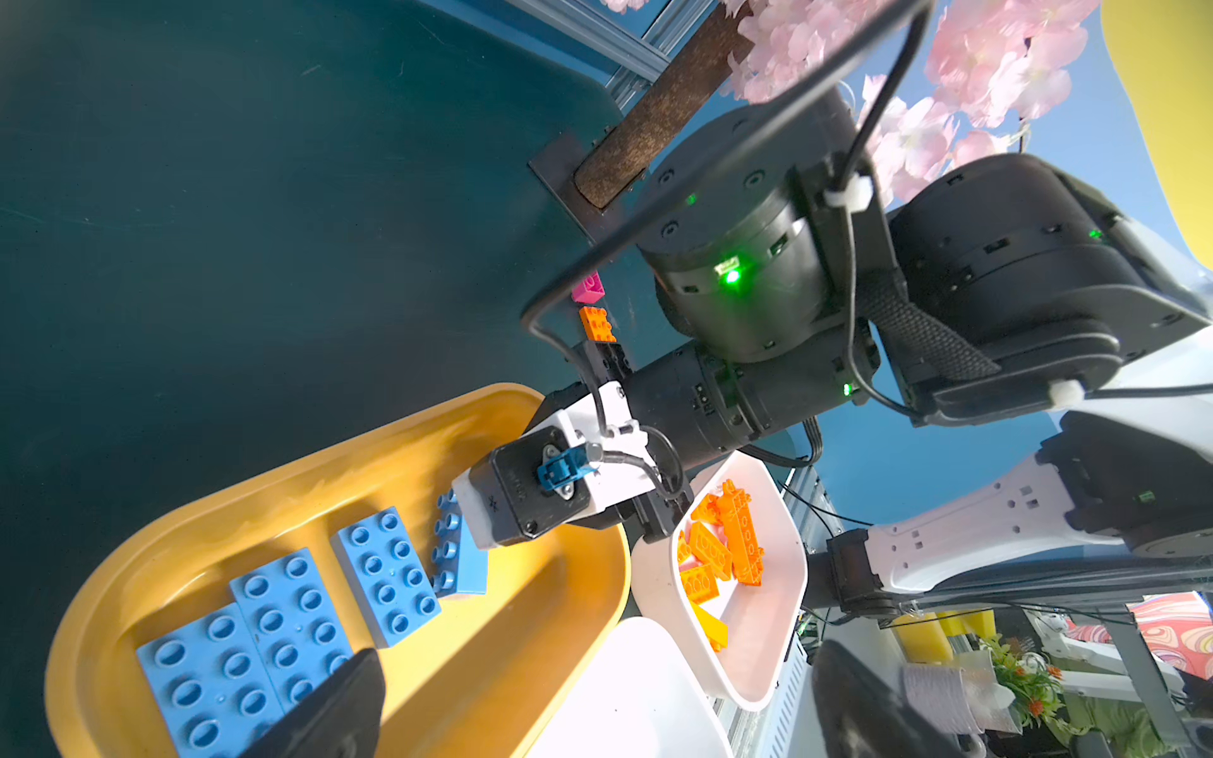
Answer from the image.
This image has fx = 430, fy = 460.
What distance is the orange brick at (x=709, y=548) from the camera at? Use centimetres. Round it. 46
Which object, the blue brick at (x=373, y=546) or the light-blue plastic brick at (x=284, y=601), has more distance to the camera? blue brick
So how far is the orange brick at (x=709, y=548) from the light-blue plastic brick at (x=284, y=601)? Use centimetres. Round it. 37
